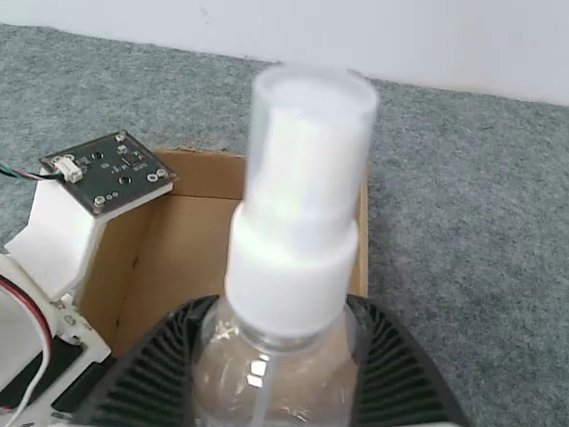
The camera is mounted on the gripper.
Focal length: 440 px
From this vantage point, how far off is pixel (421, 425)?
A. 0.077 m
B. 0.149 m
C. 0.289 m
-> A
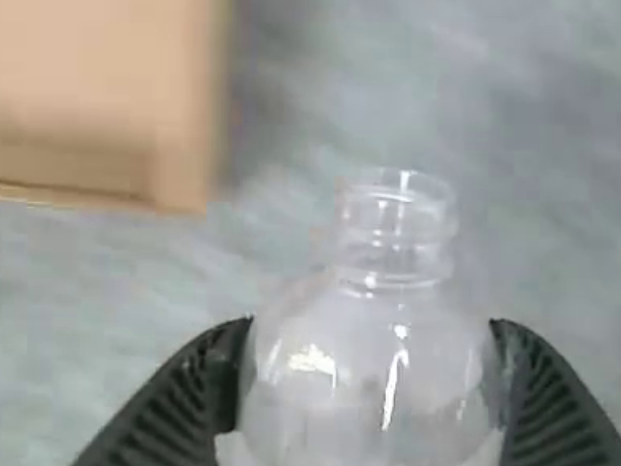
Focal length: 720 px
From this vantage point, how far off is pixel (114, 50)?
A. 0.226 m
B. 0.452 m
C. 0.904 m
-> A
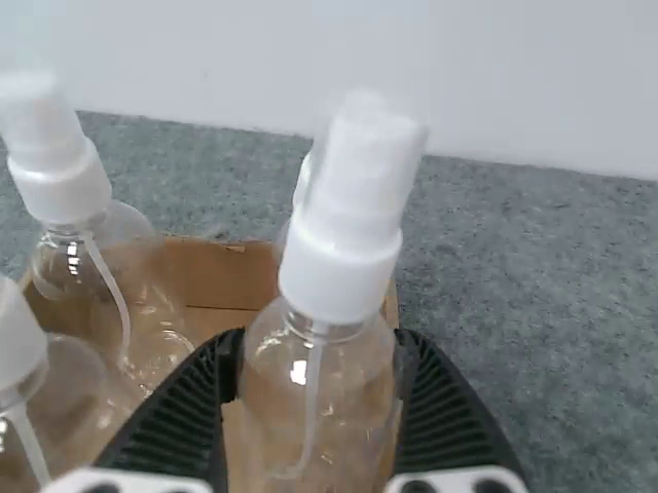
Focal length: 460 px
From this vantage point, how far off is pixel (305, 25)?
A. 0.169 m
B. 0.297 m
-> B
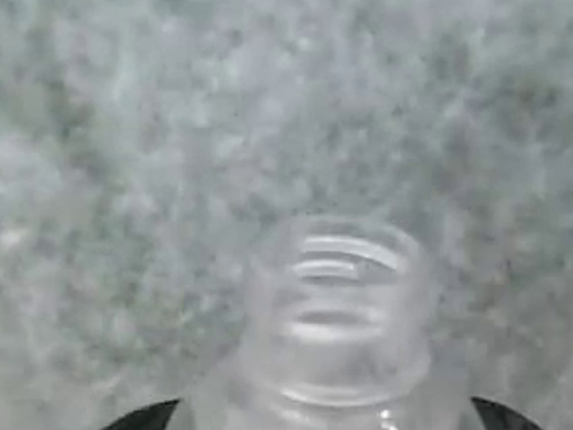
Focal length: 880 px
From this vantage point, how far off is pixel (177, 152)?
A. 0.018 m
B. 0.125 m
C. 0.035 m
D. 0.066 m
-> B
